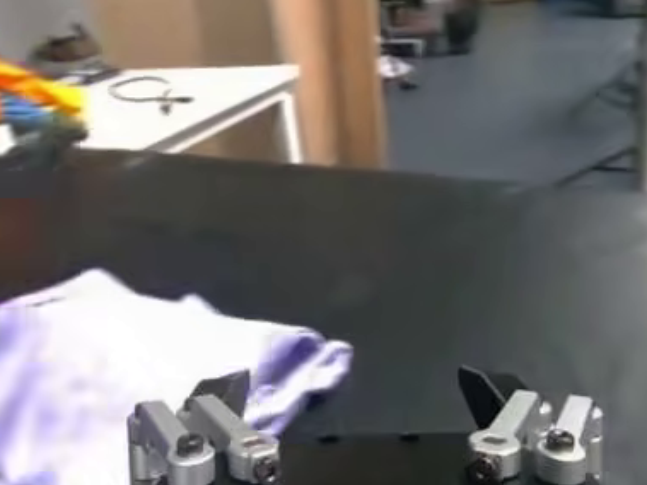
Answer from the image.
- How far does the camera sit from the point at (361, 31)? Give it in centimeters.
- 221 cm.
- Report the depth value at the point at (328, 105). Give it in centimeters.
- 249 cm.
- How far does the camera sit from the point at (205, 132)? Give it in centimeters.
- 113 cm.
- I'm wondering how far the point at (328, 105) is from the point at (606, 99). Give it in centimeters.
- 187 cm.
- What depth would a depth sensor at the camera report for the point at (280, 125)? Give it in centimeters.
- 138 cm.
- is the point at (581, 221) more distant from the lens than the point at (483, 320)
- Yes.
